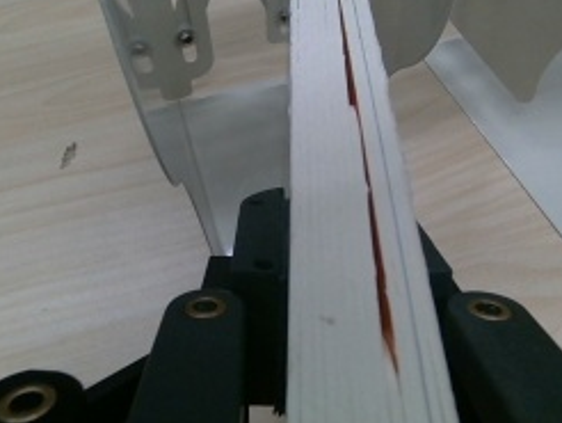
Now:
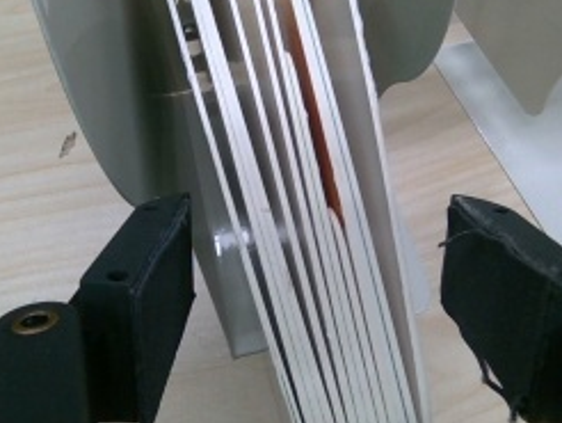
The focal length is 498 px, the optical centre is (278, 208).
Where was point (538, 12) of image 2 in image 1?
[523, 2]
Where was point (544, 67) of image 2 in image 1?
[533, 54]
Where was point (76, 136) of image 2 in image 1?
[77, 146]
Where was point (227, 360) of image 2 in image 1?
hidden
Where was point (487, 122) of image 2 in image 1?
[480, 113]
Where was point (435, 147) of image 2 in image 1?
[432, 139]
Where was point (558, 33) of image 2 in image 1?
[545, 20]
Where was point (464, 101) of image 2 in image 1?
[456, 94]
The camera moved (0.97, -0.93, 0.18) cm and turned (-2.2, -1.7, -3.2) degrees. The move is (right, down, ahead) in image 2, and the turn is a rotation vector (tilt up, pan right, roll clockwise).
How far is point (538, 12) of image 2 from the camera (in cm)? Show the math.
Same point in image 1: (523, 2)
Lens distortion: small
Corrected for the turn = (523, 2) rotated by (2.2, 1.7, 3.2) degrees = (558, -9)
Shift in y = -9 − 12 = -21 px
Pixels from centre = -9 − 208 = -217 px
Depth = (focal length × move down − pixels from centre × move ahead) / shift = (498 × (-0.93) − (-217) × 0.18) / (-21) = (-463.14 − (-39.06)) / (-21) = -424.08 / (-21) = 20.2 cm
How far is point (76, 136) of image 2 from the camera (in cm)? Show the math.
Same point in image 1: (77, 146)
Lens distortion: small
Corrected for the turn = (77, 146) rotated by (2.2, 1.7, 3.2) degrees = (97, 117)
Shift in x = 97 − 76 = 21 px
Pixels from centre = 97 − 278 = -181 px
Depth = (focal length × move right − pixels from centre × move ahead) / shift = (498 × 0.97 − (-181) × 0.18) / 21 = (483.06 − (-32.58)) / 21 = 515.64 / 21 = 24.6 cm
